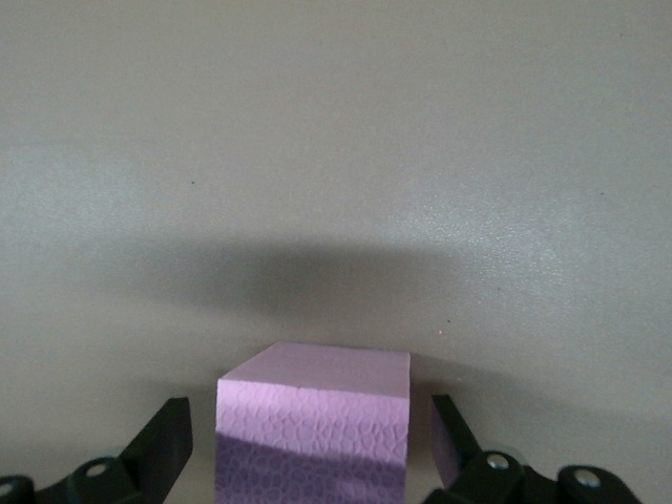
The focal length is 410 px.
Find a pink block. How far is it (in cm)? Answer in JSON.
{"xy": [313, 415], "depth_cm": 12.4}
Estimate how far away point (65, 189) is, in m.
0.21
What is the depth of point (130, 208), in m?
0.20
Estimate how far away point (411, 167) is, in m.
0.18
